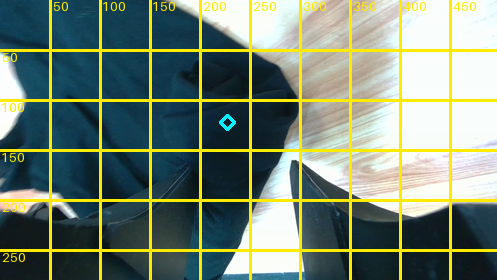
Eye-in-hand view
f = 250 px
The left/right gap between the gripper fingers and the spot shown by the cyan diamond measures 0.8 centimetres left.
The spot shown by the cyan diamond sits 12.8 centimetres from the camera.
